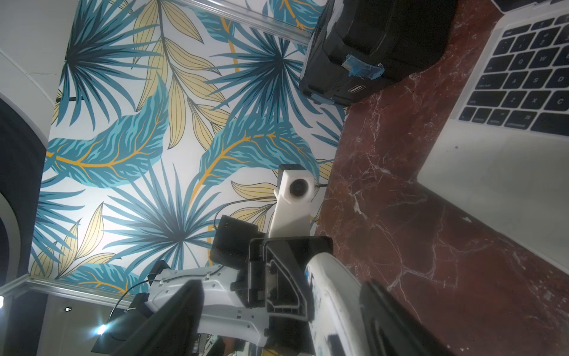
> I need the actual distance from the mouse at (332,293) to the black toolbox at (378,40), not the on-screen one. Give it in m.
Roughly 0.360 meters in a straight line.
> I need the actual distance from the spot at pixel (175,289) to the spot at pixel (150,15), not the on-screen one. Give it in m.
Roughly 0.783 meters in a straight line.
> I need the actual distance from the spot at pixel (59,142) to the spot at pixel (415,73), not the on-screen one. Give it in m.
Roughly 1.029 meters in a straight line.
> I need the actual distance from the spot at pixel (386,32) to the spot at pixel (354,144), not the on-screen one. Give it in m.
Roughly 0.300 meters in a straight line.
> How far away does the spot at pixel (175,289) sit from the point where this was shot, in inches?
14.1 inches or so.
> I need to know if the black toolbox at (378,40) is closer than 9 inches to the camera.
nope
